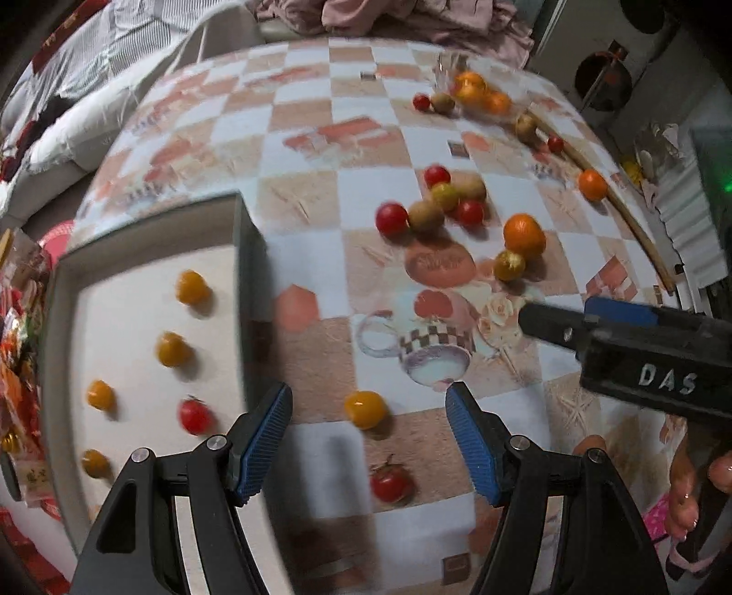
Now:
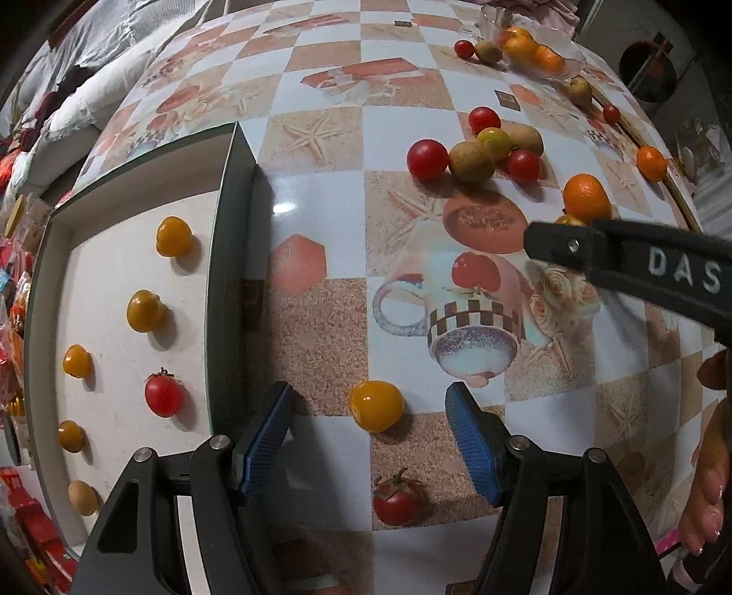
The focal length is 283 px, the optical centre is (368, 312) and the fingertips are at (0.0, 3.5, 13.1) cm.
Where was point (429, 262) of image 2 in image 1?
[397, 300]
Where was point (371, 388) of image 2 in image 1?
[360, 397]
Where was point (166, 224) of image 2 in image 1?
[185, 277]
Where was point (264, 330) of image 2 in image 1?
[273, 360]
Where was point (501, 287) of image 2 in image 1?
[453, 314]
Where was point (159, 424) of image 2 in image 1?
[188, 443]
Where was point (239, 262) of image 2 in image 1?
[249, 308]
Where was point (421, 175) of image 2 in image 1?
[386, 232]
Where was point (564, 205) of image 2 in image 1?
[505, 241]
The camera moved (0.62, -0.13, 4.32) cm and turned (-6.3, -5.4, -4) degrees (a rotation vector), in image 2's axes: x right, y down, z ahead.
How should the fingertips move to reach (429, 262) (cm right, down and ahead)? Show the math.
In image 1: (397, 300)
Lens distortion: small
Without the rotation = (397, 300) rotated by (6.3, 5.4, 4) degrees = (427, 271)
Shift in y = 271 - 262 = 9 px, too small to triangulate
Depth ≈ 13.5 cm
Right of the camera = (x - centre x) * depth / focal length = (429 - 368) * 13.5 / 283 = 2.9 cm
Down from the camera = (y - centre y) * depth / focal length = (262 - 312) * 13.5 / 283 = -2.4 cm
Offset = (right, down, depth) - fingertips = (2.9, -2.4, 13.5) - (0.0, 3.5, 13.1) = (2.9, -5.9, 0.4) cm
Would the fingertips close on that exact spot? no
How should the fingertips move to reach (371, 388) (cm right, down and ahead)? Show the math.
In image 1: (360, 397)
Lens distortion: small
Without the rotation = (360, 397) rotated by (6.3, 5.4, 4) degrees = (382, 364)
Shift in y = 364 - 388 = -24 px
Pixels from centre = 364 - 312 = 52 px
Depth = (focal length * move down - pixels from centre * move ahead) / shift = (283 * (-0.13) - 52 * 4.32) / (-24) = (-36.79 - 224.64) / (-24) = -261.43 / (-24) = 10.9 cm
Right of the camera = (x - centre x) * depth / focal length = (371 - 368) * 10.9 / 283 = 0.1 cm
Down from the camera = (y - centre y) * depth / focal length = (388 - 312) * 10.9 / 283 = 2.9 cm
Offset = (right, down, depth) - fingertips = (0.1, 2.9, 10.9) - (0.0, 3.5, 13.1) = (0.1, -0.6, -2.2) cm
Would the fingertips close on that exact spot? maybe
